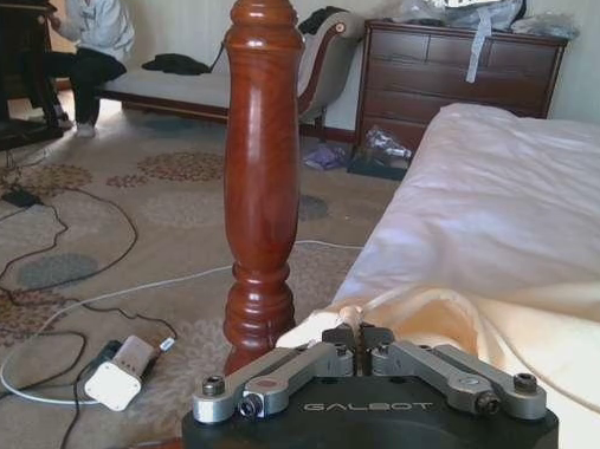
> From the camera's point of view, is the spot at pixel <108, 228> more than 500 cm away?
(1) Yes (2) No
(2)
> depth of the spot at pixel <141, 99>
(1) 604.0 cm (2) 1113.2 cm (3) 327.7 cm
(3)
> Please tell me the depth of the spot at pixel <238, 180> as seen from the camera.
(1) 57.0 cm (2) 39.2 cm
(1)
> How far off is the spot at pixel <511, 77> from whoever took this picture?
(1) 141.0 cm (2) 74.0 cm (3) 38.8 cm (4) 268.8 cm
(4)
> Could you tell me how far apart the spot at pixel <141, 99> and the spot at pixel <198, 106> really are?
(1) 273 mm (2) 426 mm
(2)
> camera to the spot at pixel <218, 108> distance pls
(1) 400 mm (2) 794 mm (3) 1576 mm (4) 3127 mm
(4)
